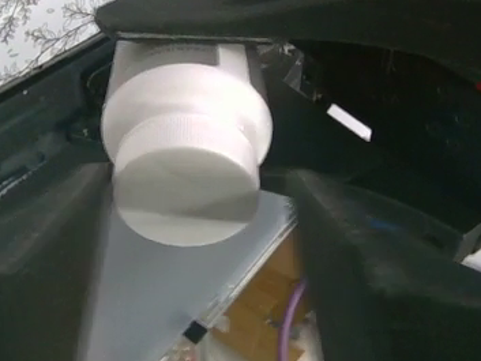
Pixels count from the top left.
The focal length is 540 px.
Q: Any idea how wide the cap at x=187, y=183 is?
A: Around 37 millimeters across.
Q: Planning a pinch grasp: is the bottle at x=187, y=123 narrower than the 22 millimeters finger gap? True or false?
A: false
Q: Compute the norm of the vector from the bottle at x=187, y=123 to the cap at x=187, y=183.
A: They're about 16 millimeters apart.
